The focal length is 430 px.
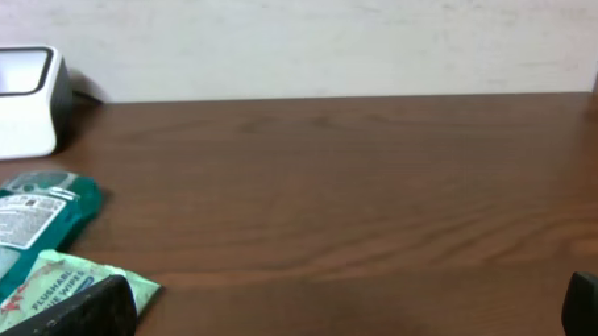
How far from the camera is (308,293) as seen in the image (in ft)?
1.03

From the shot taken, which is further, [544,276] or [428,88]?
[428,88]

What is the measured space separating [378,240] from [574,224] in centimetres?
18.9

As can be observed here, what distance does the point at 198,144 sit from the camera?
1.645ft

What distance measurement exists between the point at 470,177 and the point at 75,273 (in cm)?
36.6

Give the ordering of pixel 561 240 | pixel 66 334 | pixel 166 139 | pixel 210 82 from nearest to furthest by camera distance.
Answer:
pixel 66 334
pixel 561 240
pixel 166 139
pixel 210 82

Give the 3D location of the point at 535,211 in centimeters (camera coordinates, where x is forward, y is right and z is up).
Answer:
(39.1, 22.8, -4.2)

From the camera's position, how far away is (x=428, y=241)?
358mm

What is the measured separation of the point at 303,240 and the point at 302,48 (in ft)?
0.98

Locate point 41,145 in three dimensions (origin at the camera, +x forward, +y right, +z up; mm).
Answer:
(460, -260, 23)

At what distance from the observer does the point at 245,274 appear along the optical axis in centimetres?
33.2

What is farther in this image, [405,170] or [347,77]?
[347,77]

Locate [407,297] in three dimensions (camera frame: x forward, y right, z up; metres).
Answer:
(0.309, 0.080, -0.095)

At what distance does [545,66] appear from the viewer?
1.971 feet

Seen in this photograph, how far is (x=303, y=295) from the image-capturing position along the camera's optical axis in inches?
12.33

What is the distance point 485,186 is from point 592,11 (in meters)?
0.35

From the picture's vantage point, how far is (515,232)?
0.37 m

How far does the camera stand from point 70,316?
0.08 metres

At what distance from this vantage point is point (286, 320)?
0.30m

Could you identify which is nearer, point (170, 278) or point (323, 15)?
point (170, 278)

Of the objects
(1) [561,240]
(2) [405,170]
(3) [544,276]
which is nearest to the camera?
(3) [544,276]

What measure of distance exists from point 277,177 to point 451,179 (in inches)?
7.17

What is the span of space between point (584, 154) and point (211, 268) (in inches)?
17.46
